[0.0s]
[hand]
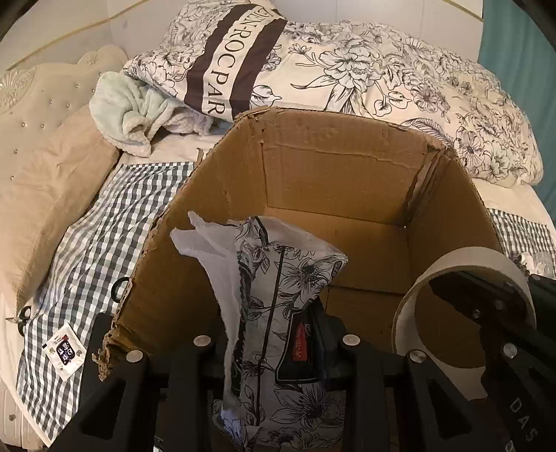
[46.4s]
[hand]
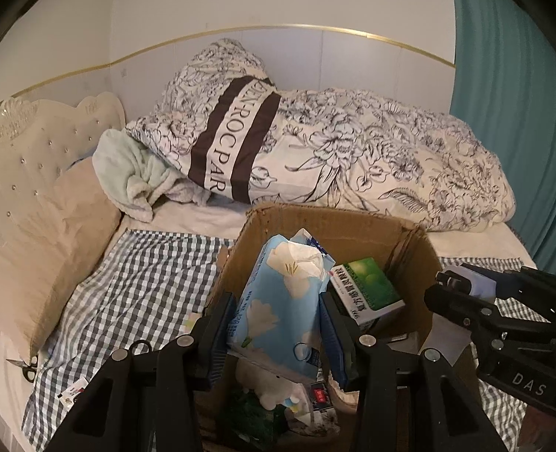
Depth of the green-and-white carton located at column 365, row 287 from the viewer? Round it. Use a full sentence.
In camera coordinates, the green-and-white carton located at column 365, row 287 has a depth of 26 centimetres.
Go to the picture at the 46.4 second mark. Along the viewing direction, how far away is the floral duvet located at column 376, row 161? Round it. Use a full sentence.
The floral duvet located at column 376, row 161 is at a depth of 44 centimetres.
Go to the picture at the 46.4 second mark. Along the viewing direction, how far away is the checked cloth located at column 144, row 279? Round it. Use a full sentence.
In camera coordinates, the checked cloth located at column 144, row 279 has a depth of 35 centimetres.
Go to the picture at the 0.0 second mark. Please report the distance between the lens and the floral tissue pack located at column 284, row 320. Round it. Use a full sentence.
The camera sees the floral tissue pack located at column 284, row 320 at a depth of 10 centimetres.
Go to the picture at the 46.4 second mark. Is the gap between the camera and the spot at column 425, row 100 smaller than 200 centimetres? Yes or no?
yes
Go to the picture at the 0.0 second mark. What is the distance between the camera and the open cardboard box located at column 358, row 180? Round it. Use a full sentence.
The camera is separated from the open cardboard box located at column 358, row 180 by 25 centimetres.
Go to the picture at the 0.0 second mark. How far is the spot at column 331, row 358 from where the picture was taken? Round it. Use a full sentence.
From the look of it, the spot at column 331, row 358 is 7 centimetres from the camera.
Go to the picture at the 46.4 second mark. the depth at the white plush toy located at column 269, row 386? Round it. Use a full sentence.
Seen from the camera, the white plush toy located at column 269, row 386 lies at a depth of 18 centimetres.
